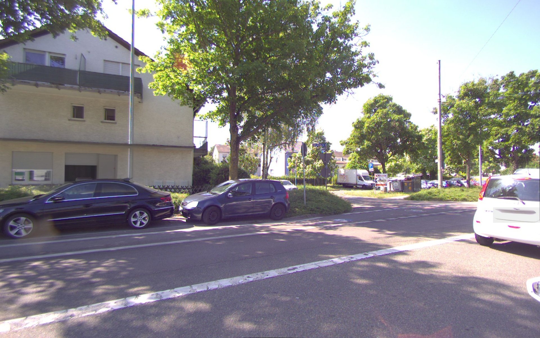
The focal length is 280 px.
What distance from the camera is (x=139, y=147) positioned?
1723cm

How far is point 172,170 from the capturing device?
17974 millimetres

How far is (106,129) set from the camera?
1653 cm

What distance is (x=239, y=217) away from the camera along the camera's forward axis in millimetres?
10426

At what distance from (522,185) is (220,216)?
326 inches

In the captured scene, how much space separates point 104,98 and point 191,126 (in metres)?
5.19

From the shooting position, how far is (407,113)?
29.1 meters

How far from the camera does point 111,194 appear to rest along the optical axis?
8.00 meters

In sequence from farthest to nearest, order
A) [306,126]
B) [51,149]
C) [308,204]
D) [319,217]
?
[306,126]
[51,149]
[308,204]
[319,217]

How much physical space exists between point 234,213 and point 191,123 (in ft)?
35.7

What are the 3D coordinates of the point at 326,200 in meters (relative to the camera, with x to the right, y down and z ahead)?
(2.55, 1.31, 12.90)

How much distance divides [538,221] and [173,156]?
56.7ft

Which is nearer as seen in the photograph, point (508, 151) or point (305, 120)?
point (305, 120)

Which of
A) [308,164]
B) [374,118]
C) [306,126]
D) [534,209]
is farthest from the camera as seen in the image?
[308,164]

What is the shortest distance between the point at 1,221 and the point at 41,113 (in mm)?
11397

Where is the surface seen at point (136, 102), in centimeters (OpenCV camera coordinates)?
(-843, -411, 1719)

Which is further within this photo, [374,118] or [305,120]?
[374,118]

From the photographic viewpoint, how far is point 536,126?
90.5ft

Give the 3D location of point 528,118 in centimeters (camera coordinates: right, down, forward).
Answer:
(2365, -465, 2555)

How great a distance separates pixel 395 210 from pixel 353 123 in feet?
56.1

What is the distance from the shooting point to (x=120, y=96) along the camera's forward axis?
16516mm

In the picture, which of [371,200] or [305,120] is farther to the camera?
[305,120]

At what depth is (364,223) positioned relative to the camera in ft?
28.5
